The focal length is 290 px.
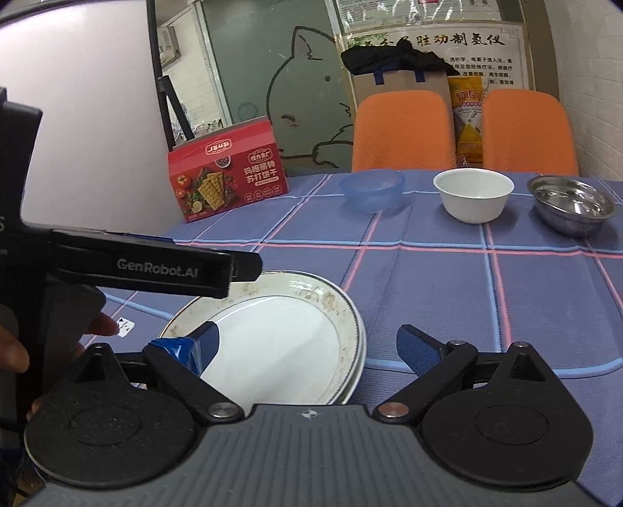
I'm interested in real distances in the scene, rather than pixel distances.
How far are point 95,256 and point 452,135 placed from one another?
972mm

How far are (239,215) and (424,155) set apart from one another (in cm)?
64.5

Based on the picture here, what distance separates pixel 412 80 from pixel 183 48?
5.116 ft

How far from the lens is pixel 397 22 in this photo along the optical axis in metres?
1.00

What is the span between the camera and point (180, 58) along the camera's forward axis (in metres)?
1.55

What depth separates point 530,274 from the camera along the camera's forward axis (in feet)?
0.78

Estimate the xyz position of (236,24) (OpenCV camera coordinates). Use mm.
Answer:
(-449, -1373, 1292)

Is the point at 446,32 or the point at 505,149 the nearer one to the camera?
the point at 505,149

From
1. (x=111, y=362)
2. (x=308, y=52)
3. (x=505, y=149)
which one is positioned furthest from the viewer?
(x=308, y=52)

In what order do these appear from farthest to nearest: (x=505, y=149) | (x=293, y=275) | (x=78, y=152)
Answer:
(x=505, y=149) > (x=78, y=152) > (x=293, y=275)

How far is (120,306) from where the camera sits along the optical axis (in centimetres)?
35.7

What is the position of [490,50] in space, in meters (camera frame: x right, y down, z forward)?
(0.811, -0.927, 0.888)

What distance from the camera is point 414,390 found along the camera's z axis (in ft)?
0.21

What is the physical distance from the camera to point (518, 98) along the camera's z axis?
0.68m

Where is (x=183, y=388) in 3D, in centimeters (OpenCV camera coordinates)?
(-3.2, 3.3, 6.3)

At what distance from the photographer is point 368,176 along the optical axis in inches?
18.13

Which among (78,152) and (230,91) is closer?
(78,152)

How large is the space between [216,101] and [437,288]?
1.91 m

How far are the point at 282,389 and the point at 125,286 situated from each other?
0.453 ft

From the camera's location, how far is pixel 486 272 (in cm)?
26.0

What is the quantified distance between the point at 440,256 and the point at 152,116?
0.77 meters

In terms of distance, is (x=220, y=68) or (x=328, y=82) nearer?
(x=328, y=82)

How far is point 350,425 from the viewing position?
52 millimetres
